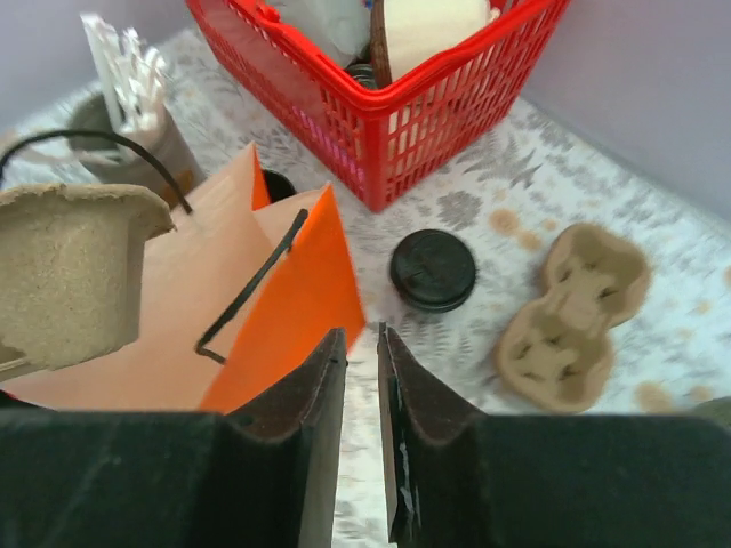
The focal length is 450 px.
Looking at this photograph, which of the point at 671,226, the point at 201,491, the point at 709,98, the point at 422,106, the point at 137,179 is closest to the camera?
the point at 201,491

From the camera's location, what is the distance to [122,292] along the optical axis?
12.8 centimetres

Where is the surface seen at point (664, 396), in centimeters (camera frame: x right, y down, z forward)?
(32.8, 13.0, 48.8)

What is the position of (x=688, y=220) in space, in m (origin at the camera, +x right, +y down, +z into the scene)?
(0.418, -0.075, 0.575)

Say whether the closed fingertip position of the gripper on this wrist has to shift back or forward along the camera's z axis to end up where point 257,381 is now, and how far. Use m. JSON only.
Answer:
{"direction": "forward", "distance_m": 0.153}

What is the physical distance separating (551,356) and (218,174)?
0.384m

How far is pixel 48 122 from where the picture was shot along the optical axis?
0.670 meters

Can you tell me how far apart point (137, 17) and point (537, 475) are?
0.889 meters

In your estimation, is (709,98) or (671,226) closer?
(709,98)

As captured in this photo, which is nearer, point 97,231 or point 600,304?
point 97,231

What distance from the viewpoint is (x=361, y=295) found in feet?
1.782

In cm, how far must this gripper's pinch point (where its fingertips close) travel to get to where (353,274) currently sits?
26.0

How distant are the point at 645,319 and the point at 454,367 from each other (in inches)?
9.33

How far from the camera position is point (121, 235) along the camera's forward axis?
127 millimetres

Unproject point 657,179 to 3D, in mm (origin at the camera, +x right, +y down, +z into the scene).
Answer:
(403, -137, 614)

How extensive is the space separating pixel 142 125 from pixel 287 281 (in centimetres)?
24.2

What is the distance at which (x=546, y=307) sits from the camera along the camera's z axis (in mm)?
470

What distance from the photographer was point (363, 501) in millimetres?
455

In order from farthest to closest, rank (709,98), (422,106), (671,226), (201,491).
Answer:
(671,226), (709,98), (422,106), (201,491)

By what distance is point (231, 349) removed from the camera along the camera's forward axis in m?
0.258

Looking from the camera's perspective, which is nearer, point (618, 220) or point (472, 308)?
point (472, 308)

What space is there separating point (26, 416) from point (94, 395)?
25.8 centimetres

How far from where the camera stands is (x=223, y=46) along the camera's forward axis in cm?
59.6

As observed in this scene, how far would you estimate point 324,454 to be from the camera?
0.260 ft

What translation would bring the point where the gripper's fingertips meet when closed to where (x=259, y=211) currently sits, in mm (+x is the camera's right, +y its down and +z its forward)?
(-69, -64, 150)

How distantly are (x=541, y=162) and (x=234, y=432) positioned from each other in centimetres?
65.3

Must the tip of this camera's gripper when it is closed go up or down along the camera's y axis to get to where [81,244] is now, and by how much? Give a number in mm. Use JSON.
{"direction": "up", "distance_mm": 28}
